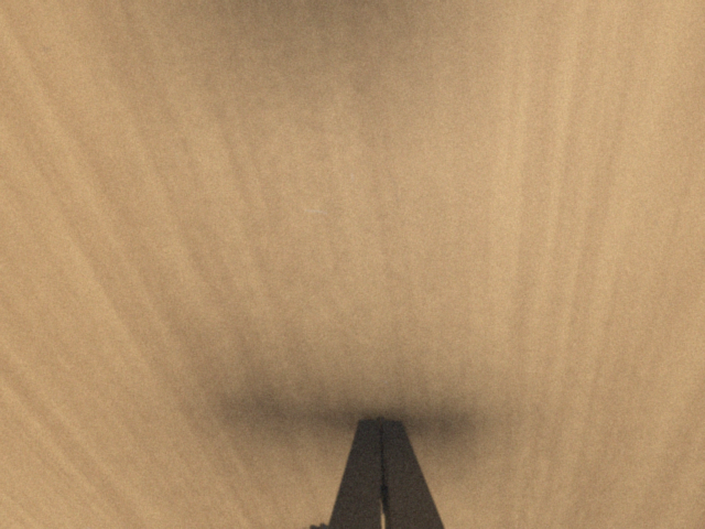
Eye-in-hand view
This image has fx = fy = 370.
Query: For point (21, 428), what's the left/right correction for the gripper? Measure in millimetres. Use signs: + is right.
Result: -145
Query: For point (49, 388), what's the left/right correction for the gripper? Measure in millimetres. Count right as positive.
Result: -123
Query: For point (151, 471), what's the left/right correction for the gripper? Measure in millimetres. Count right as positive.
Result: -98
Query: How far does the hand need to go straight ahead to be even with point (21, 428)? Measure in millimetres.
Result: 6
